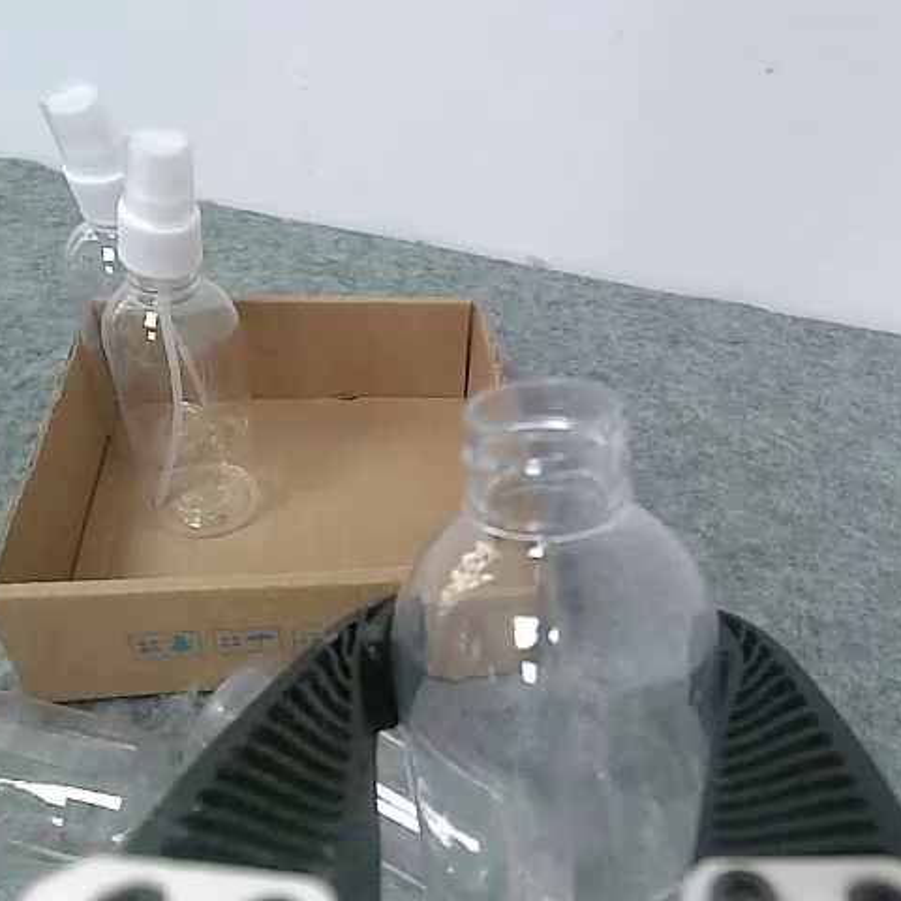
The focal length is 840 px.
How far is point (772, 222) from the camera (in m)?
0.598
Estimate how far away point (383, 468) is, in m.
0.446
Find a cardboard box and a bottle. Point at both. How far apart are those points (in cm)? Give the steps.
Cardboard box: pixel (111, 605), depth: about 29.5 cm
Bottle: pixel (558, 627), depth: about 11.1 cm
Gap across the image: about 15.9 cm
Depth gap = 29.5 - 11.1 = 18.4 cm
Distance = sqrt(gap across the image^2 + depth gap^2) = sqrt(15.9^2 + 18.4^2) = 24.3 cm
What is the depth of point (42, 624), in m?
0.295
